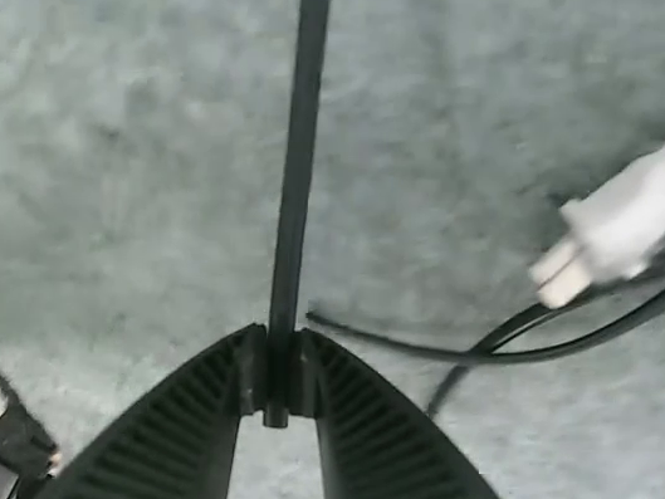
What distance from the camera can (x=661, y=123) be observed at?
136mm

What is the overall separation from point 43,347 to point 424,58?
0.556 ft

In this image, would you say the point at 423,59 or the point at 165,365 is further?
the point at 165,365

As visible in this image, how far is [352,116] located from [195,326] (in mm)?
90

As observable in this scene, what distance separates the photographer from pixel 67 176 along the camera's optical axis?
0.546 ft

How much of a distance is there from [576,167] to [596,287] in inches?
1.28

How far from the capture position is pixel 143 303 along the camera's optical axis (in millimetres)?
188

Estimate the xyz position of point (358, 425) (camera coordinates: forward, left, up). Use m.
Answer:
(0.099, -0.005, -0.030)

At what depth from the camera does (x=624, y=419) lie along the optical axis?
0.590ft

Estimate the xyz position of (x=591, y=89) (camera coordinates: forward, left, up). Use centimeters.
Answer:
(13.5, -5.9, 3.7)

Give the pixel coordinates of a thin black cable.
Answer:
[301, 176]

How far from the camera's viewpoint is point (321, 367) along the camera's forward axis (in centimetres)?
11.5

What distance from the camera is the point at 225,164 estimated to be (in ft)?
0.52

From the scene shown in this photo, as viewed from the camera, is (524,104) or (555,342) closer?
(524,104)

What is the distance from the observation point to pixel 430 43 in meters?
0.14

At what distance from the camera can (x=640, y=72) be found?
0.13 metres

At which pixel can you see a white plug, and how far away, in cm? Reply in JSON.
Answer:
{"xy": [616, 223], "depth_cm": 13.0}

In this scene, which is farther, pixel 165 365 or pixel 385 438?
pixel 165 365
